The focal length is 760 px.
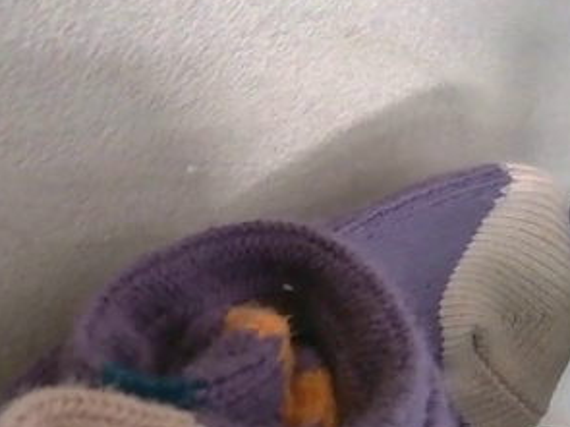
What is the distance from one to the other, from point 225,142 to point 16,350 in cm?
4.3

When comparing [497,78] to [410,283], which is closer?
[410,283]

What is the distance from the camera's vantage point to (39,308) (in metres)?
0.09

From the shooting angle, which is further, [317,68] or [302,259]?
[317,68]

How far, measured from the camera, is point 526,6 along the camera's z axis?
18.0 centimetres

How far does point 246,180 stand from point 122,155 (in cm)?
2.5

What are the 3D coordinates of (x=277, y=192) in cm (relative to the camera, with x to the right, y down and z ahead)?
(-0.2, -0.3, 12.3)

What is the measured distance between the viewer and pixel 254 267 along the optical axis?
92 millimetres

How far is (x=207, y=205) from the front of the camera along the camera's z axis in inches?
4.37

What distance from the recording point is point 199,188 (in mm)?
109

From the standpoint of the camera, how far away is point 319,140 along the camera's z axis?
130 millimetres

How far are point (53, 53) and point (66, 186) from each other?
16 mm

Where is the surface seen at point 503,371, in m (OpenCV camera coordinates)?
(0.043, 0.032, 0.157)

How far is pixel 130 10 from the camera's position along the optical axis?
0.304 feet

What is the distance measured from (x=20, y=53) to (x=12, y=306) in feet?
0.10

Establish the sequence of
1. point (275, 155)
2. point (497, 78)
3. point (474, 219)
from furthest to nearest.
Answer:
1. point (497, 78)
2. point (474, 219)
3. point (275, 155)

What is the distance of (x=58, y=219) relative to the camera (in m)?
0.09

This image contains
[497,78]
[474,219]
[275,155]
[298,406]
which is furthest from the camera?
[497,78]

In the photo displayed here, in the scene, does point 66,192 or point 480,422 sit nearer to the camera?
point 66,192

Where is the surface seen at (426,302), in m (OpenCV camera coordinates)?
(0.025, 0.016, 0.140)

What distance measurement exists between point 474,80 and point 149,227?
0.09 metres

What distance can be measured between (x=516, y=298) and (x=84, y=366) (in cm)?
10.2

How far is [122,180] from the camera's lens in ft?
0.32
